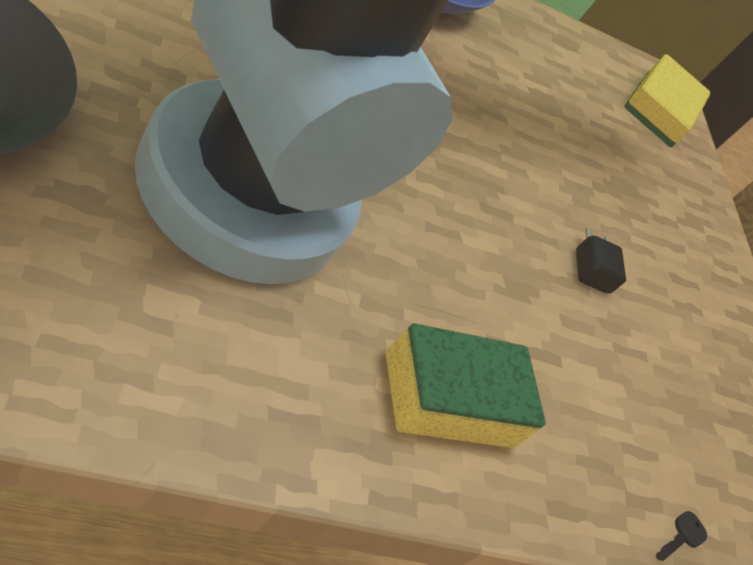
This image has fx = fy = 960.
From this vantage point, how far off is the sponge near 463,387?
57.0 cm
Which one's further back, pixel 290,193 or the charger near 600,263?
the charger near 600,263
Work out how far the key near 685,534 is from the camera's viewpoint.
64.0 cm
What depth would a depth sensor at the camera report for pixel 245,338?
55.6 cm
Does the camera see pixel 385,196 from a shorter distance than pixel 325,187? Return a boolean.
false
